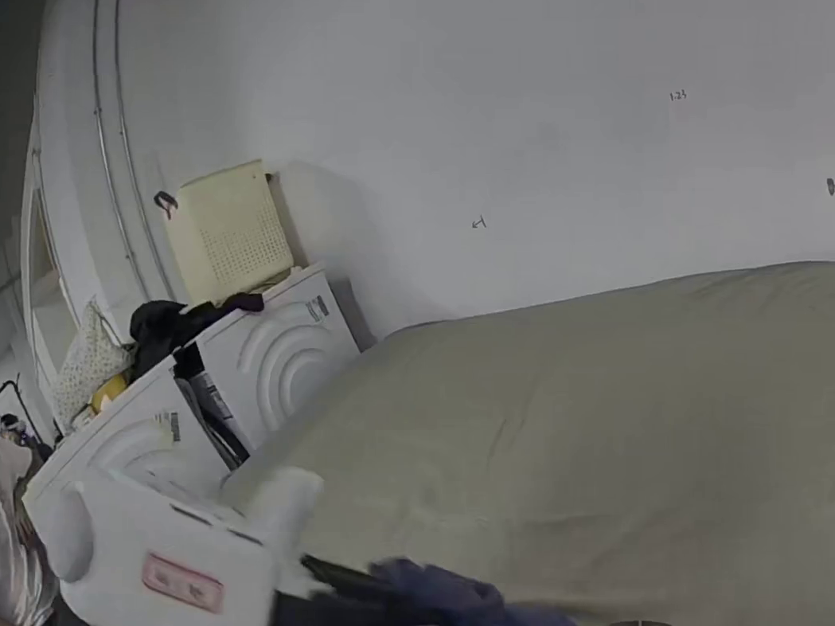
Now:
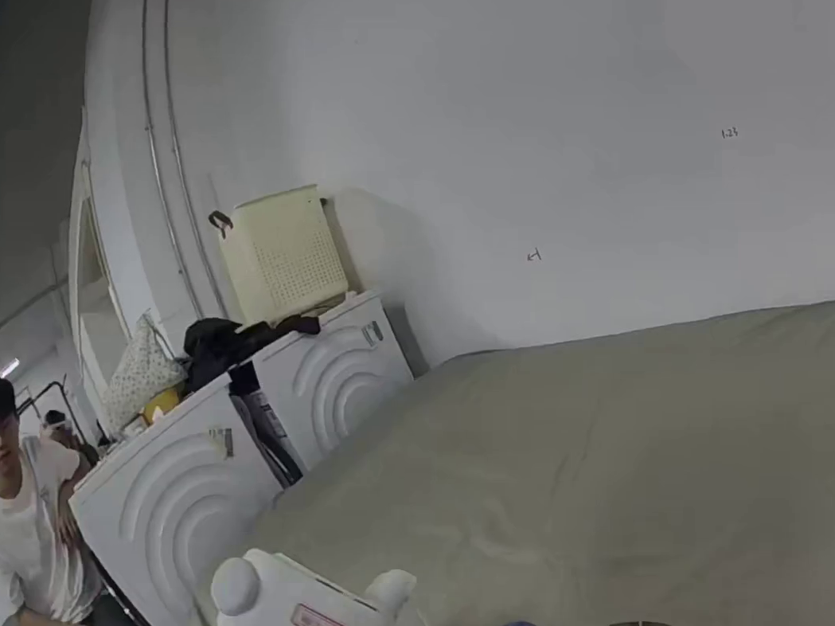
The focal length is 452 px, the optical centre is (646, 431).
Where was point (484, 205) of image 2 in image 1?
[429, 174]
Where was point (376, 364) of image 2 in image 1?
[322, 339]
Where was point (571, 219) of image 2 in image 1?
[516, 185]
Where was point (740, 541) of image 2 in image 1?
[678, 500]
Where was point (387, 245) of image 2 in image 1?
[332, 218]
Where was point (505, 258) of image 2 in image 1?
[449, 226]
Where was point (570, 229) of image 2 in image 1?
[515, 195]
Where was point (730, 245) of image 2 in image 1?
[677, 209]
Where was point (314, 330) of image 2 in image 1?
[258, 307]
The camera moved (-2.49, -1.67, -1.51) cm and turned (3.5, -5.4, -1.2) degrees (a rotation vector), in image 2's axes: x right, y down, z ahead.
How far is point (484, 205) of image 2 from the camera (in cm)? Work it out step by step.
Match in image 1: (429, 174)
Lens distortion: too large to triangulate
Depth by eye ≈ 123.3 cm
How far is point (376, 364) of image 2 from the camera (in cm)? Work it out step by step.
Match in image 1: (322, 339)
Lens distortion: too large to triangulate
Depth by eye ≈ 135.8 cm
